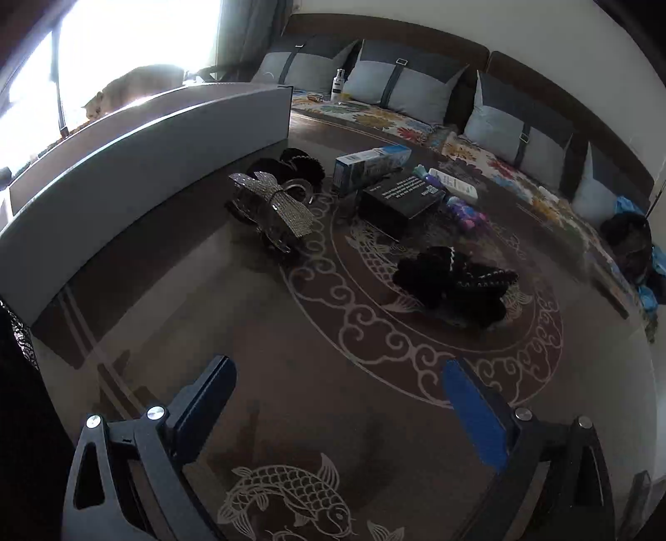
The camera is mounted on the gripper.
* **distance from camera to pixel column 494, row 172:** 72.5 centimetres
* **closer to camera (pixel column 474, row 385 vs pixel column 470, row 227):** Pixel column 474, row 385
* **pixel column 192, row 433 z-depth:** 6.6 centimetres
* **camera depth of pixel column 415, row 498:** 11.3 centimetres
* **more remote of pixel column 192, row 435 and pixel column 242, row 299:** Pixel column 242, row 299
